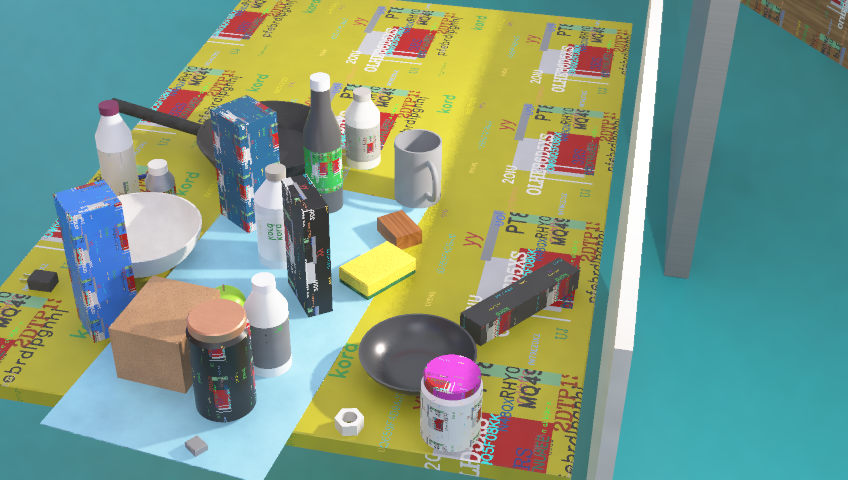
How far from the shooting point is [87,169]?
340.5 cm

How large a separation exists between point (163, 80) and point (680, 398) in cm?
214.6

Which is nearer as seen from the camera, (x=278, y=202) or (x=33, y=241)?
(x=278, y=202)

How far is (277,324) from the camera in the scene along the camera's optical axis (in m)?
1.469

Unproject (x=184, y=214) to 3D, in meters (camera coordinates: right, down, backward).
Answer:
(-0.371, -0.039, -1.756)

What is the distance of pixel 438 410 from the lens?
4.480 feet

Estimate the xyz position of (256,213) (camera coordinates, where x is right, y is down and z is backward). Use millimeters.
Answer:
(-247, -39, -1671)

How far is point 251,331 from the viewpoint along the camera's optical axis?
4.840 feet

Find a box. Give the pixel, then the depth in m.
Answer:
(519,300), 1.602 m

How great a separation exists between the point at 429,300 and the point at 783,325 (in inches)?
58.95

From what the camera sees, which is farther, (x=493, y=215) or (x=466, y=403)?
(x=493, y=215)

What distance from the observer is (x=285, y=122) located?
2.048 metres

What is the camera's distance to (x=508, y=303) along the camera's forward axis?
62.84 inches

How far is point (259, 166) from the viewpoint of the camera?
1738 mm

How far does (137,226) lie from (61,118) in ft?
6.739

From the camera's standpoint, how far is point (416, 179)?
1818 millimetres

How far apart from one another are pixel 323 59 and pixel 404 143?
1.677 feet

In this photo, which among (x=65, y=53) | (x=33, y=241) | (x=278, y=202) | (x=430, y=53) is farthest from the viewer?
(x=65, y=53)
